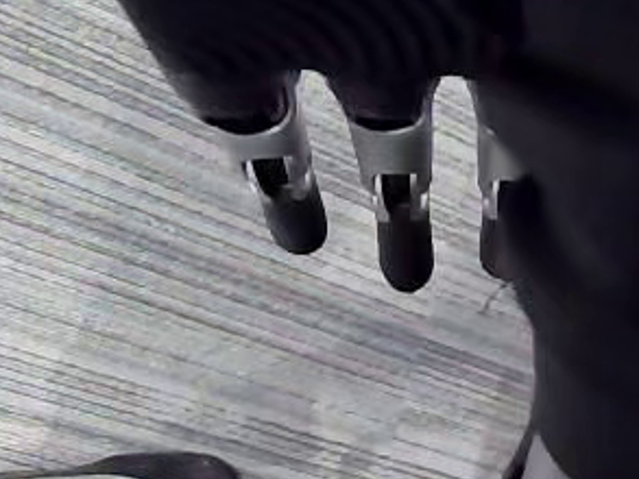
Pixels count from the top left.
A string stretched from pixel column 201, row 312 to pixel column 227, row 247 would measure 56 millimetres.
A string stretched from pixel column 278, row 59 to pixel column 1, row 16 would measure 550 millimetres.
A string stretched from pixel column 548, row 308 to pixel column 138, row 467 would measure 500 millimetres.
The depth of pixel column 201, row 312 is 558 millimetres.
By my estimate, pixel column 278, row 59 is 92 millimetres from the camera.
